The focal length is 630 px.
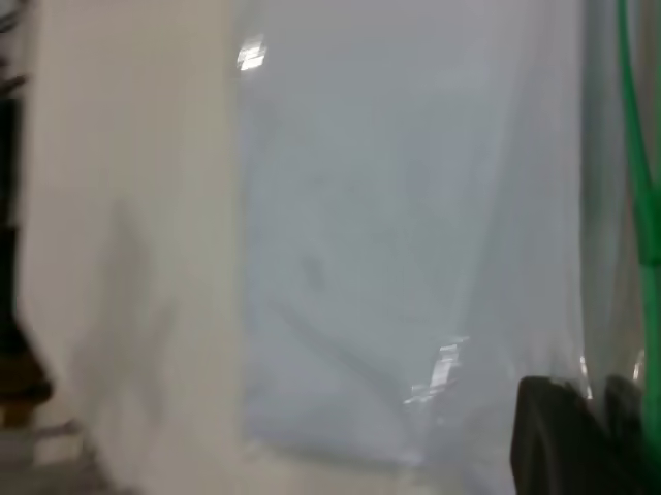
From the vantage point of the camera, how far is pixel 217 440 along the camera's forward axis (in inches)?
13.98

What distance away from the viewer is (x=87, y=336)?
21.48 inches

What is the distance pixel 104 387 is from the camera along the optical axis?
0.508m

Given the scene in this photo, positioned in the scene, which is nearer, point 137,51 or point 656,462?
point 656,462

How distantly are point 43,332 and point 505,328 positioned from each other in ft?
1.937

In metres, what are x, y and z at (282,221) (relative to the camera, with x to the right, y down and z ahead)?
(-0.020, -0.015, 0.289)

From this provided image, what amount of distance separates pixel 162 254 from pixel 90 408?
0.654ft

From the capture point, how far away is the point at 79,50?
0.574 m

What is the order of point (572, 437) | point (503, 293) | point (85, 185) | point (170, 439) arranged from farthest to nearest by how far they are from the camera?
point (85, 185) > point (170, 439) > point (503, 293) > point (572, 437)

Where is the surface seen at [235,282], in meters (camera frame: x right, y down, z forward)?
(-0.047, 0.016, 0.332)

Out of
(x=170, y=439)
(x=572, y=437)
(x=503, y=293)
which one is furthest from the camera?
(x=170, y=439)

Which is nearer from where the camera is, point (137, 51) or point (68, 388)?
point (137, 51)

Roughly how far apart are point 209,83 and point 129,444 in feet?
0.898

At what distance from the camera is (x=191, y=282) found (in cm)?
38.1

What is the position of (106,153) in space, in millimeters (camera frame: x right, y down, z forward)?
(-175, -80, 508)

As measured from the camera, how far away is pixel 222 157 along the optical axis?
1.122ft

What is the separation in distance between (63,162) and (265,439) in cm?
42.1

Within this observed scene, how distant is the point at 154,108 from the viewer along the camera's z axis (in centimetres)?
42.2

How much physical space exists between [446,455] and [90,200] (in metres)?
0.428

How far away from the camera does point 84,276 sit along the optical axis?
1.819 feet

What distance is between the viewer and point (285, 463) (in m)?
0.290

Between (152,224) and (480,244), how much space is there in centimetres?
28.7
